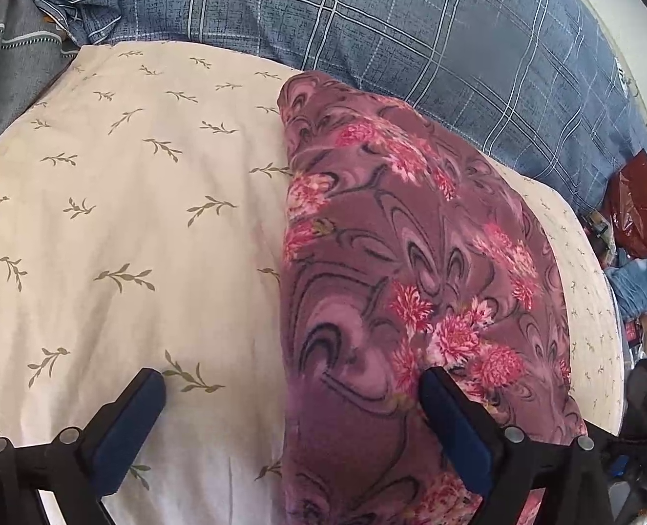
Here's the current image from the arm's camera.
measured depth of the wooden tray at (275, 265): not found
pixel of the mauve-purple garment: (405, 316)
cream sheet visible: yep
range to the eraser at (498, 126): not visible
